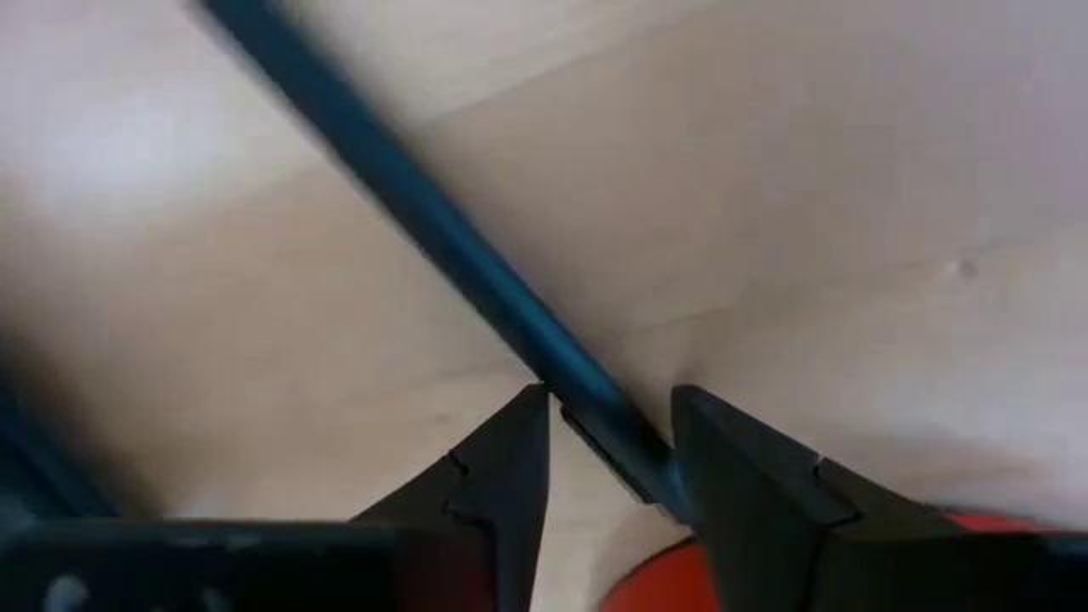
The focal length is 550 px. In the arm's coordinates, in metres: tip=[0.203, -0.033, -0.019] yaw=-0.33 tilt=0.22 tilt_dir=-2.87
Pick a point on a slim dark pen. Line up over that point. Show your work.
Slim dark pen: at (425, 221)
Going straight down, the gripper lands at: (600, 407)
Gap right in the image ≈ -0.030 m
Gap up in the image ≈ 0.038 m
Image right, in the arm's axes = (cos(yaw), sin(yaw)) = (cos(-0.33), sin(-0.33)) = (0.946, -0.324)
Image up, in the arm's axes = (-sin(yaw), cos(yaw)) = (0.324, 0.946)
Move = gap right * image right + gap up * image up = -0.030 * (0.946, -0.324) + 0.038 * (0.324, 0.946) = (-0.016, 0.046) m
Target = tip + move = (0.203, -0.033) + (-0.016, 0.046) = (0.187, 0.013) m
Length of the move = sqrt((-0.016)^2 + 0.046^2) = 0.049 m
Lined up before the move (within 0.02 m)? 0.049 >= 0.02, so no
